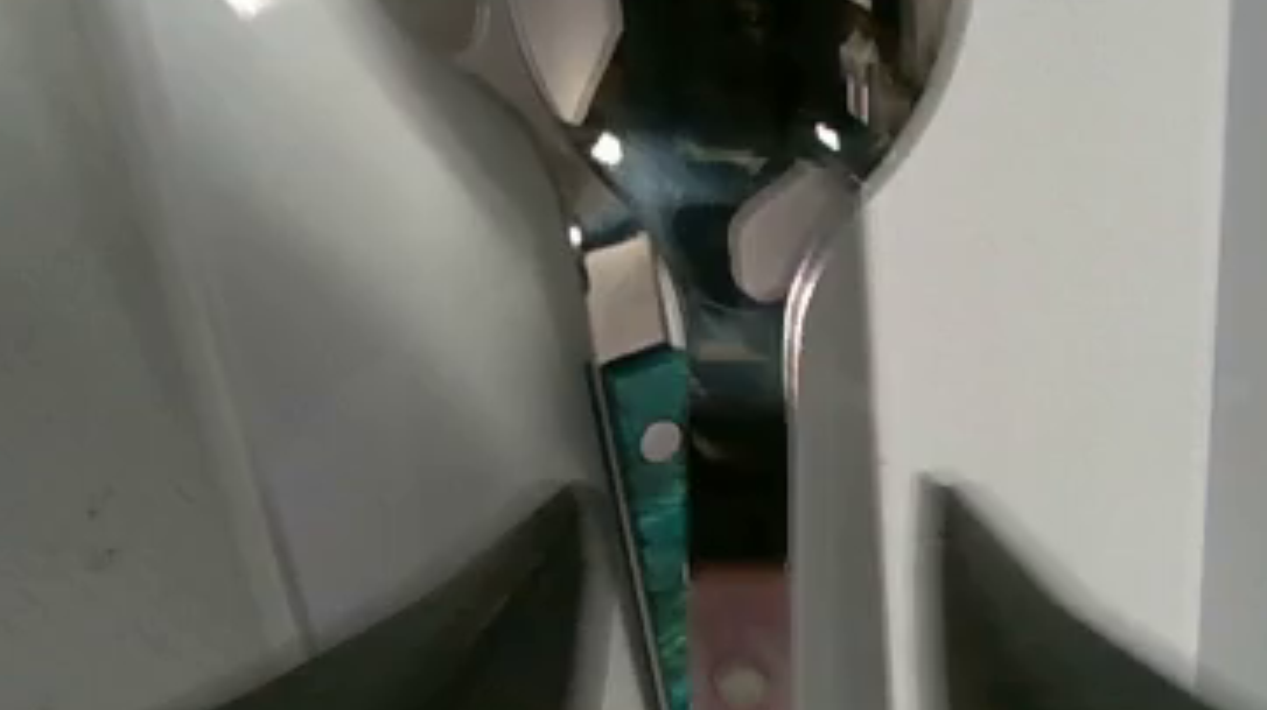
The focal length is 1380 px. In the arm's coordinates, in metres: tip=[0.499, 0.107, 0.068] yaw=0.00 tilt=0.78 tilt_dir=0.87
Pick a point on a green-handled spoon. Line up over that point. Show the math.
Green-handled spoon: pixel (631, 438)
Going straight down, the gripper lands at: (638, 430)
Offset right in the picture ≈ -0.001 m
Offset up in the picture ≈ -0.001 m
Picture right, in the arm's axes = (cos(yaw), sin(yaw)) = (cos(0.00), sin(0.00)) = (1.000, 0.000)
Picture up, in the arm's axes = (-sin(yaw), cos(yaw)) = (0.000, 1.000)
Move = offset right * picture right + offset up * picture up = -0.001 * (1.000, 0.000) + (-0.001) * (0.000, 1.000) = (-0.001, -0.001) m
Goal = tip + move = (0.499, 0.107) + (-0.001, -0.001) = (0.498, 0.106) m
Length of the move = sqrt((-0.001)^2 + (-0.001)^2) = 0.001 m
Lined up to begin with (within 0.02 m)? 0.001 < 0.02, so yes
